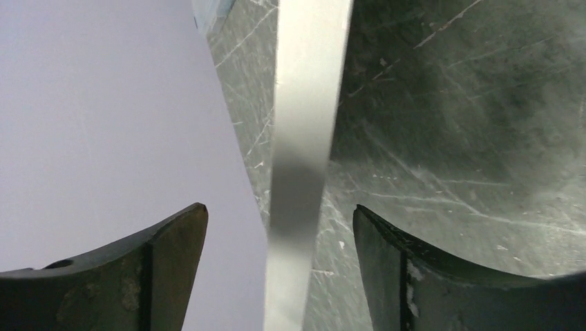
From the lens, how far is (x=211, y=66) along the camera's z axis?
72.7cm

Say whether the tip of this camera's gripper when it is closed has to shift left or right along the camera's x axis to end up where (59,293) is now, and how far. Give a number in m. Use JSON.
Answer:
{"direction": "left", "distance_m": 0.036}

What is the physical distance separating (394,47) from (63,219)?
0.59 meters

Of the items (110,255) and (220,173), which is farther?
(220,173)

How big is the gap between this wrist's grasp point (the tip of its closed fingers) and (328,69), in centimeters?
7.6

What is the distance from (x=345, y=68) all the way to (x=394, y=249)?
0.31 meters

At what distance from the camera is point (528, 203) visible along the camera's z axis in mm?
225

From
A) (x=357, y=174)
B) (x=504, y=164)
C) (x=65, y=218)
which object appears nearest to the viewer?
(x=504, y=164)

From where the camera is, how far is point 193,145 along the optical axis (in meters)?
0.66

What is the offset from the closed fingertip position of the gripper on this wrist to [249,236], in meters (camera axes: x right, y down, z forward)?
(-0.089, 0.136, 0.516)

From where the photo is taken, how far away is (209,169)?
66.1 centimetres

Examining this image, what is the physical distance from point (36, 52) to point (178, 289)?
0.69m

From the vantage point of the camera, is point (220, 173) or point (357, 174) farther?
point (220, 173)

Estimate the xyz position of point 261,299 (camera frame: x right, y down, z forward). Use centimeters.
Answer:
(-6.6, 28.5, 64.1)

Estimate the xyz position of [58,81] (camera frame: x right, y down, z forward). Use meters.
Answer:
(-0.449, -0.166, 0.566)

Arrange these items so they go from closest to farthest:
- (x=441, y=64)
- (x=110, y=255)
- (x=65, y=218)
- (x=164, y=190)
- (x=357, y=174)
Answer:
1. (x=110, y=255)
2. (x=441, y=64)
3. (x=357, y=174)
4. (x=65, y=218)
5. (x=164, y=190)

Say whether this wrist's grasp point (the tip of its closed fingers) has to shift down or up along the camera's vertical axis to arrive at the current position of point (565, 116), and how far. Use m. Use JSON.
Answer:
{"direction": "up", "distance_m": 0.051}

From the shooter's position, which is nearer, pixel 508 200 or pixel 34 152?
pixel 508 200

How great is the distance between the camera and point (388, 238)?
9.4cm

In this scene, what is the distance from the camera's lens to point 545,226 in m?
0.22

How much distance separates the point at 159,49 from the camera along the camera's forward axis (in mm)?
677

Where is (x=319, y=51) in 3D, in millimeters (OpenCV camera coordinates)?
(8, -36, 92)

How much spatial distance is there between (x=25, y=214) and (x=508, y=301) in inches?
26.05

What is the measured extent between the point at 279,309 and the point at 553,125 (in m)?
0.22

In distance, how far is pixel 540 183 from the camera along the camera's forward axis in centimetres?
21.6

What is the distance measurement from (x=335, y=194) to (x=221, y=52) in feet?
1.46

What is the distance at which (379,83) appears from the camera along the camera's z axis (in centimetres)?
32.1
